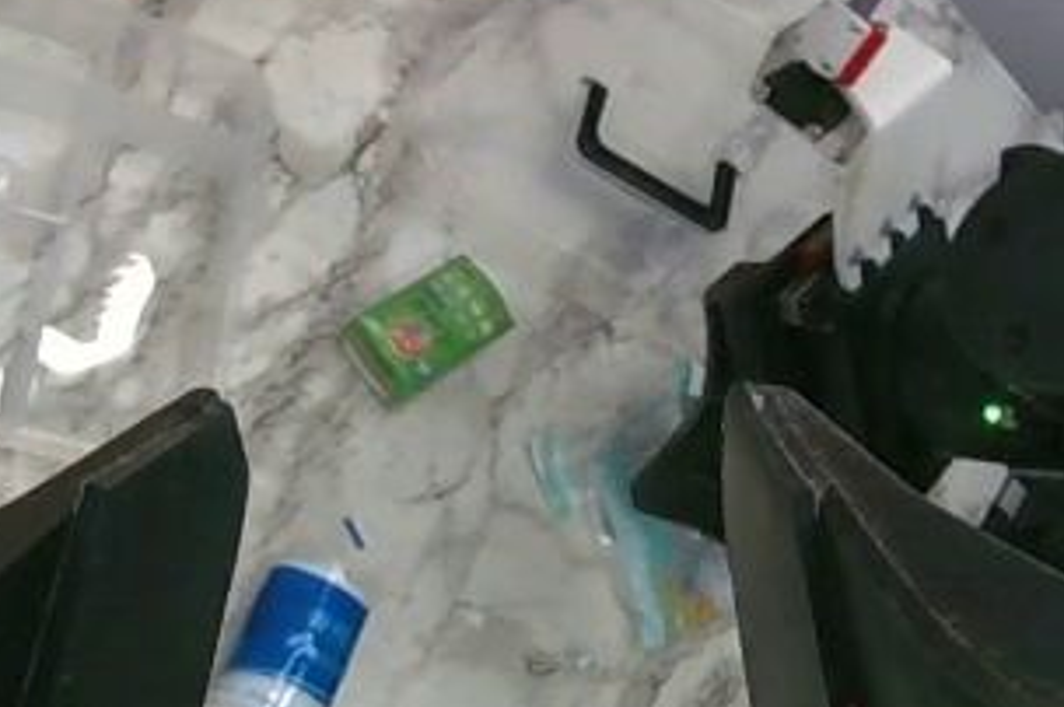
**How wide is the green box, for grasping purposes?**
about 3.3 centimetres

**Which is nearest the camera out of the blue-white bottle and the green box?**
the blue-white bottle

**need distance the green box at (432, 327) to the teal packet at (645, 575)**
about 12.6 centimetres

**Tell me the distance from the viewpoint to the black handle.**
about 56.5 centimetres

